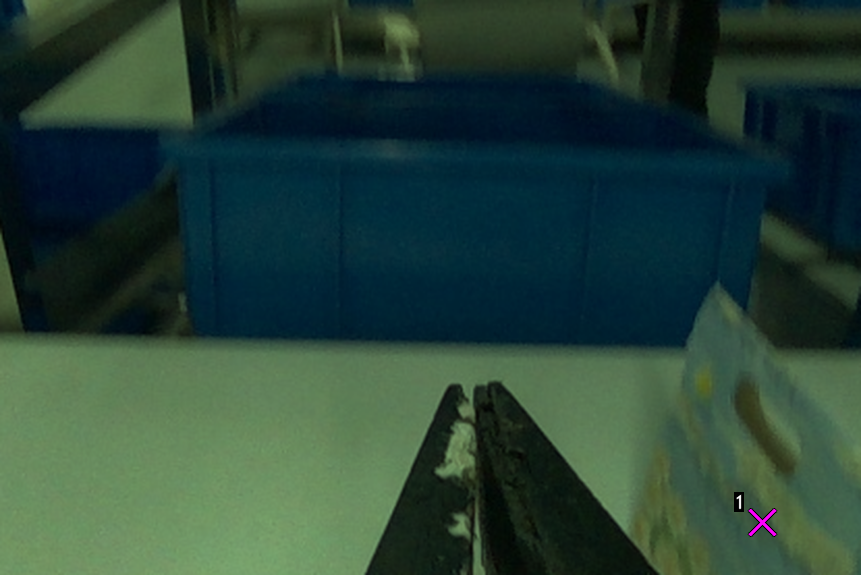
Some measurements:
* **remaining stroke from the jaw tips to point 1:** 0.14 meters
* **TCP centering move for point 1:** right: 0.13 meters, down: 0.19 meters
